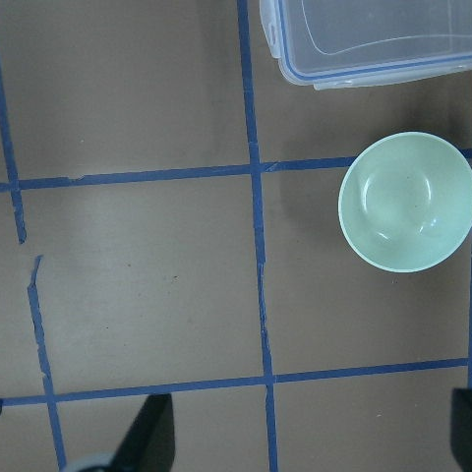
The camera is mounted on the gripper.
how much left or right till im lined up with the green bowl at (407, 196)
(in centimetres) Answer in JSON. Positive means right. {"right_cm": 12.8}
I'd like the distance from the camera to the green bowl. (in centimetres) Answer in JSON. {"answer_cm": 48.9}
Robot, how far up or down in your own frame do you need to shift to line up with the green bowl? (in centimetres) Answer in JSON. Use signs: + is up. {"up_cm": 6.3}
